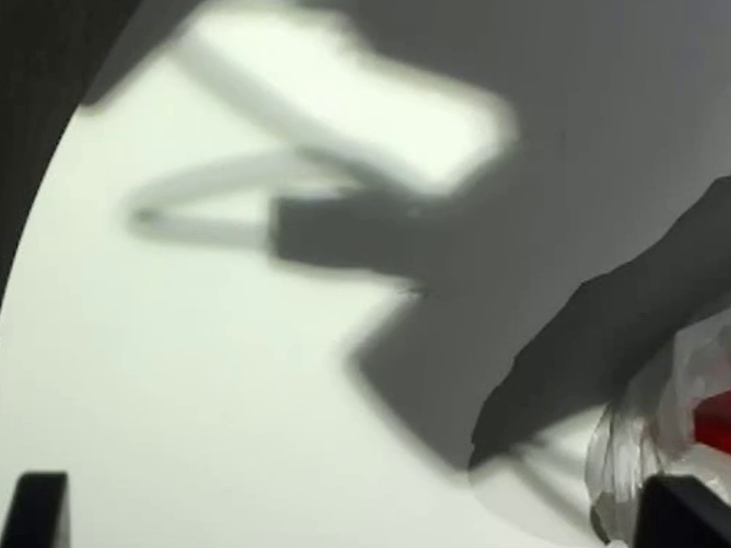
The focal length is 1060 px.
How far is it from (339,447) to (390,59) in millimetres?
200

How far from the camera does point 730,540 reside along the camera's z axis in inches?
5.68

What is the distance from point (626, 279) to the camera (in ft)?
1.684

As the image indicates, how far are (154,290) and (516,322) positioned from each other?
0.177m

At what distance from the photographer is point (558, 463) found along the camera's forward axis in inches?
21.68

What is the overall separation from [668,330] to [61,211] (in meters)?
0.294

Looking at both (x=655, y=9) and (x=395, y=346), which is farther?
(x=395, y=346)

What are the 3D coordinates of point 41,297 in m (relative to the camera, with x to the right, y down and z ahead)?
(-0.170, 0.011, 0.539)

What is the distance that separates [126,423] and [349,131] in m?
0.201

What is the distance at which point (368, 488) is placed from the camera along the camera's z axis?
565 millimetres

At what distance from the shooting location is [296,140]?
0.499m

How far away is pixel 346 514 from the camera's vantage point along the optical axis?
0.573 m

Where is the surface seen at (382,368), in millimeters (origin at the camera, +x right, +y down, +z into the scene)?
(8, 47, 539)

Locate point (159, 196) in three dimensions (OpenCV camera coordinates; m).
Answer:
(-0.100, -0.038, 0.513)

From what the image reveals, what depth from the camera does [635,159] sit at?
1.619 ft

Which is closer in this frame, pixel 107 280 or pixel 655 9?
pixel 655 9

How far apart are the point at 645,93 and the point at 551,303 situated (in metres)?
0.101

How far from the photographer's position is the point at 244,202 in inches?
20.15

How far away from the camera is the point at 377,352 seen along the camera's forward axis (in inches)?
21.09

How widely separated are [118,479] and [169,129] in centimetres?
20.5

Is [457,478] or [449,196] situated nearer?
[449,196]
